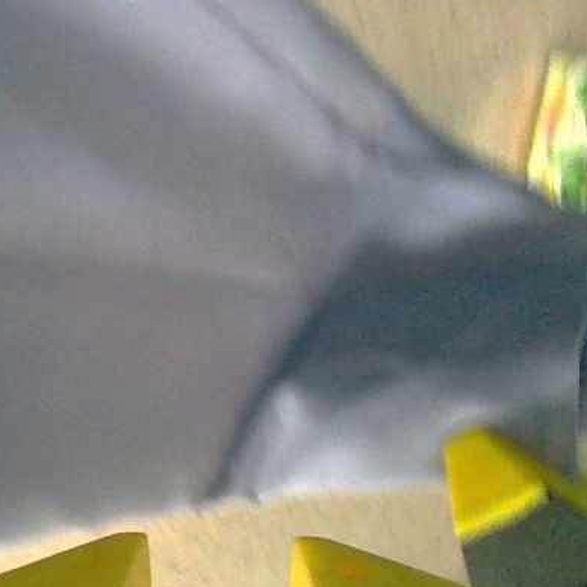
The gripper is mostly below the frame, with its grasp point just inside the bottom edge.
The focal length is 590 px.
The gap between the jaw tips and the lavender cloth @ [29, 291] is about thirteen centimetres.
